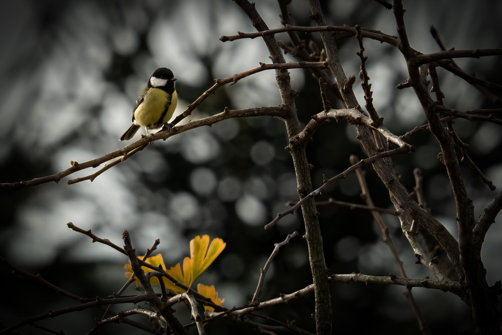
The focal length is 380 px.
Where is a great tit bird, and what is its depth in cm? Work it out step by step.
Position in the image: (154, 103)
Edges: (129, 139), (172, 71)
Apparent span = √((172 − 129)² + (139 − 71)²) = 80 px
Real span ≈ 12.0 cm
Distance = focal length × real span / apparent span = 380 × 12.0 / 80 = 57.0 cm
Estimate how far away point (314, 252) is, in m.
0.302
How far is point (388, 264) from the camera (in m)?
0.578
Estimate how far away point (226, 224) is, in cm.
64.5
